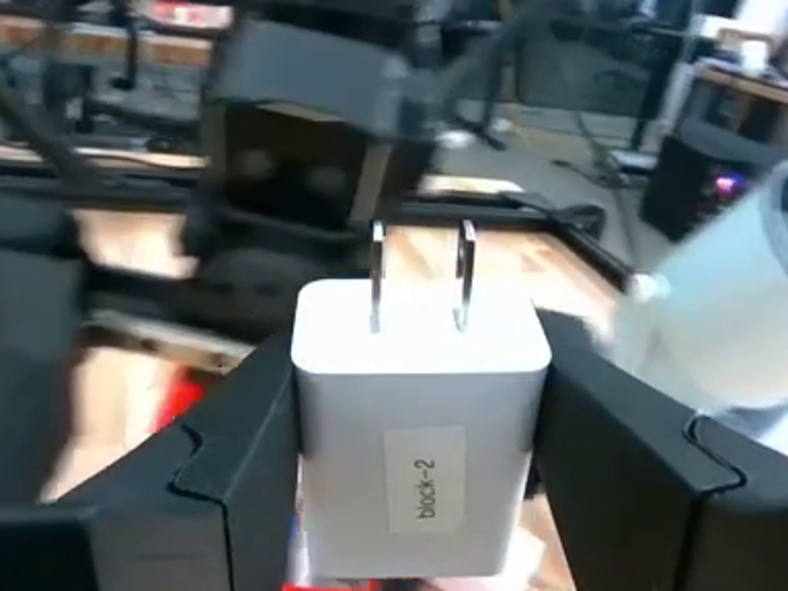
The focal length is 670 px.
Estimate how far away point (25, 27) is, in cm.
144.6
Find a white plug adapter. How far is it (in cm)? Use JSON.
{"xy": [421, 360], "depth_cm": 9.2}
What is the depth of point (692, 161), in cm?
324.5
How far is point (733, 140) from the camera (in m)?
3.439
